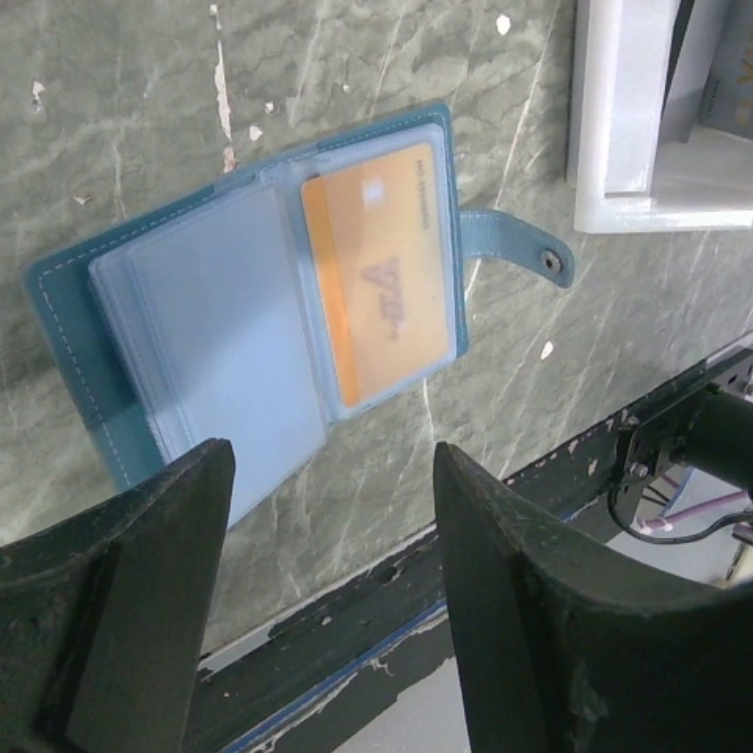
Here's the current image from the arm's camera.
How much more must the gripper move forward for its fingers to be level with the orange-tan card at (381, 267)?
0.089 metres
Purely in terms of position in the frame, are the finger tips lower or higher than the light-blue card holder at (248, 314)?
lower
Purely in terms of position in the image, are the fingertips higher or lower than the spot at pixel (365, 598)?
higher
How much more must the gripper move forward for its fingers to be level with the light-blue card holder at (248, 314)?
0.052 metres
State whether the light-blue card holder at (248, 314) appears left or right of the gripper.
left
